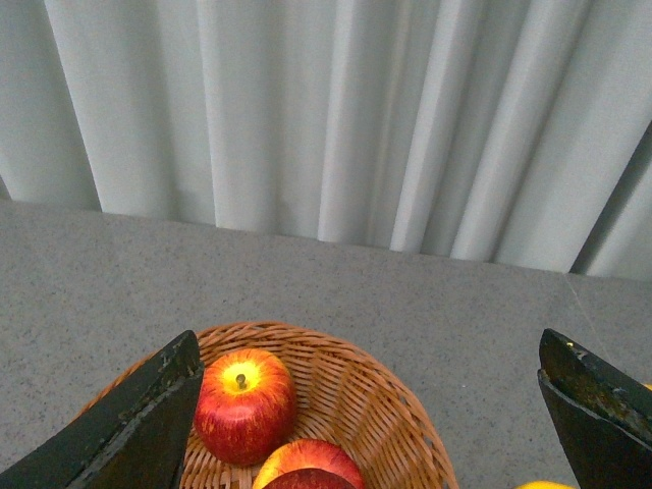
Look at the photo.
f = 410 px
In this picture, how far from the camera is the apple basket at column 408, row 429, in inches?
about 11 inches
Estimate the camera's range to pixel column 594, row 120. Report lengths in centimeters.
about 43 centimeters
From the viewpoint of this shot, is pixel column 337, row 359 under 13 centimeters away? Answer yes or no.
no
